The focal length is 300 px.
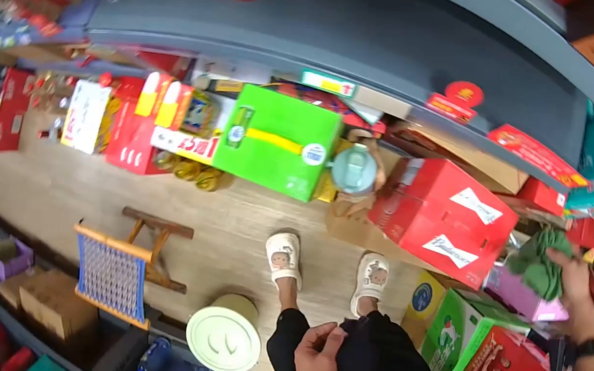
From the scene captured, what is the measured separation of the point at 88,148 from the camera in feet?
2.481

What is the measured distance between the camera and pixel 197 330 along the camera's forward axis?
844 mm

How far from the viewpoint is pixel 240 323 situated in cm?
83.2

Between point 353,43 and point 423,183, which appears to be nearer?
point 353,43

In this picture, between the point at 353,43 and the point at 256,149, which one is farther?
the point at 256,149

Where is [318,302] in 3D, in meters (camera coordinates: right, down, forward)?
(0.072, 0.427, 1.041)

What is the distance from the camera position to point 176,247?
1051 mm

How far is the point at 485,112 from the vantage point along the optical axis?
18.48 inches

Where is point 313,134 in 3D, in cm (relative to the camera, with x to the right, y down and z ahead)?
(2.8, -9.2, 54.2)

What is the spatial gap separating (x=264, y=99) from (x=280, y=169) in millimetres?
139

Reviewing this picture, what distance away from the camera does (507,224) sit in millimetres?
481

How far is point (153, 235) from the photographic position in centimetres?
103.2

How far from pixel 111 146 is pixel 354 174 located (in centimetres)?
75.3

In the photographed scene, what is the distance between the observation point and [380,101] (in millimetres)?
504

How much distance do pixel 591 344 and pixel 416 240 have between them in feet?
1.160

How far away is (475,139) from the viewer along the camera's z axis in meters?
0.513

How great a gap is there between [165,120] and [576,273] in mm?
772

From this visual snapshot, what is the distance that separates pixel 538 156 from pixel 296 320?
0.766m

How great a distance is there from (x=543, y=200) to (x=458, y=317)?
0.399 meters

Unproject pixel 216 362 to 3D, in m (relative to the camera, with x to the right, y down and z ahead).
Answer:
(-0.284, 0.561, 0.836)
